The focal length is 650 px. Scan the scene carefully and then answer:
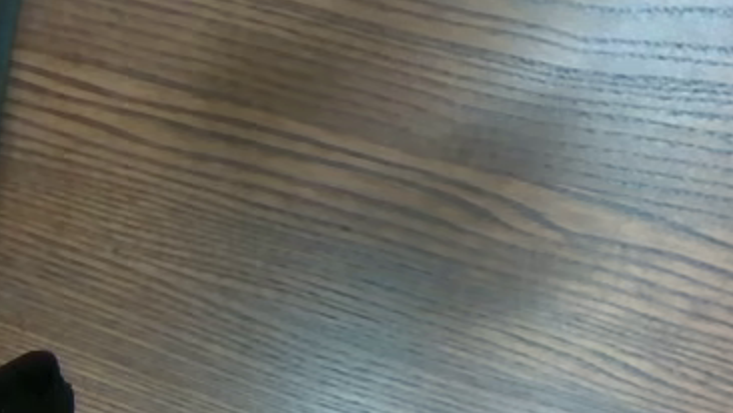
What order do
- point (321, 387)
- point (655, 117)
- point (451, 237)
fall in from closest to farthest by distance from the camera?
point (655, 117) → point (451, 237) → point (321, 387)

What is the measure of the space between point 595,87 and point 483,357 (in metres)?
0.105

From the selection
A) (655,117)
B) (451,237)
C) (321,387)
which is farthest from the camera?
(321,387)

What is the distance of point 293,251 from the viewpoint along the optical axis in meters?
0.244

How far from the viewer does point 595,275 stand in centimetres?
22.7

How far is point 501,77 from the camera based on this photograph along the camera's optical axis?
21.5cm

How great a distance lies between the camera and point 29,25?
0.786 ft

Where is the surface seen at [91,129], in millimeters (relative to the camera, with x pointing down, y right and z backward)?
(-29, -103, -246)

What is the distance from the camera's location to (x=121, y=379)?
271mm

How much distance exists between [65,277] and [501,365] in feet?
0.569

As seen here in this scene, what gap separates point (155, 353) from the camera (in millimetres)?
265

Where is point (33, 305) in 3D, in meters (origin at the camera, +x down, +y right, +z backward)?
(0.040, -0.135, -0.270)

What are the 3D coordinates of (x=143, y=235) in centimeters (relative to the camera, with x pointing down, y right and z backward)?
(1.1, -8.5, -25.3)

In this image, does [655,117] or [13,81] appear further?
[13,81]

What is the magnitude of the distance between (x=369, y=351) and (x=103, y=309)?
4.24 inches

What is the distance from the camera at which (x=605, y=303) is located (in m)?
0.229

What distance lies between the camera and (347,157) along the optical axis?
231mm

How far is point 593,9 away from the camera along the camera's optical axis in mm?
205

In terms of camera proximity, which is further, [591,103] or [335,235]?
[335,235]

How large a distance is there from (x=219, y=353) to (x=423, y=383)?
0.264 ft

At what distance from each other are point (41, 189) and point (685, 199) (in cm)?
23.7

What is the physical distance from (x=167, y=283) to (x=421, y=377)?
0.104 meters
